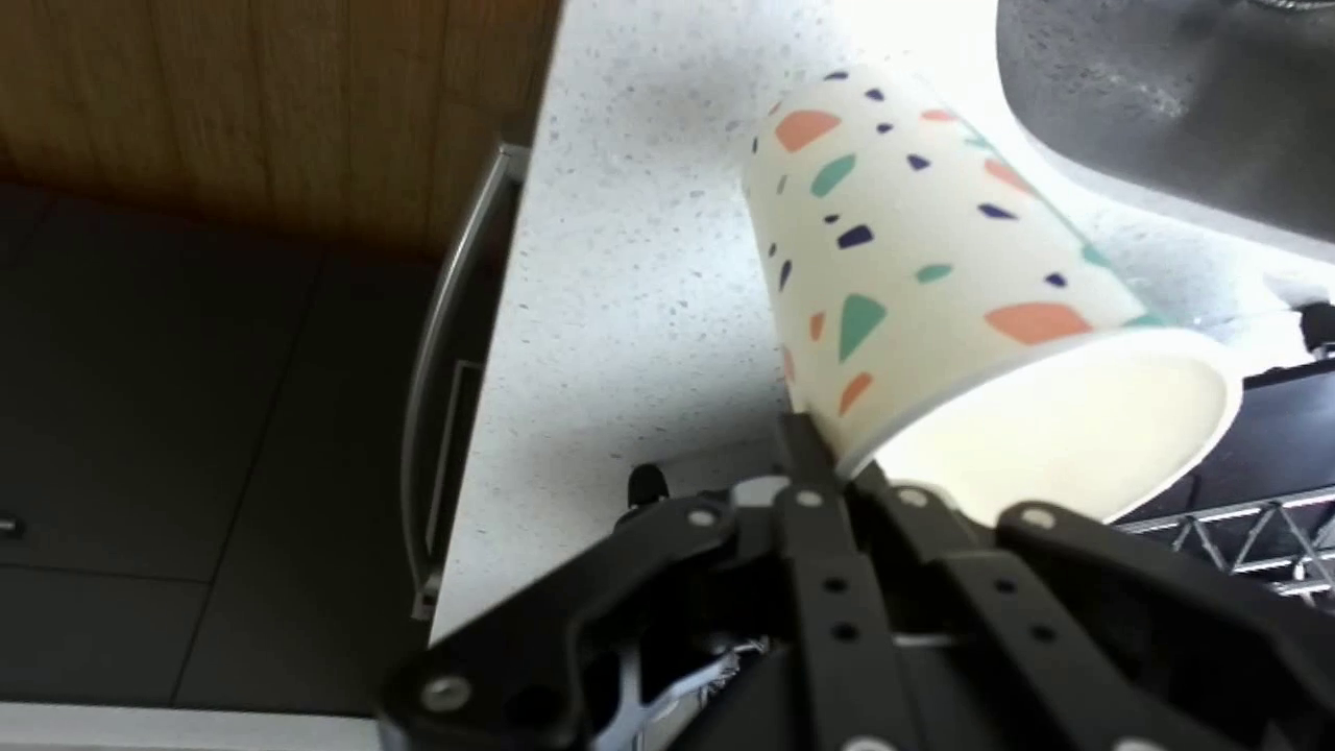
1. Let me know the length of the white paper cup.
0.130 m
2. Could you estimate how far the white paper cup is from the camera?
0.122 m
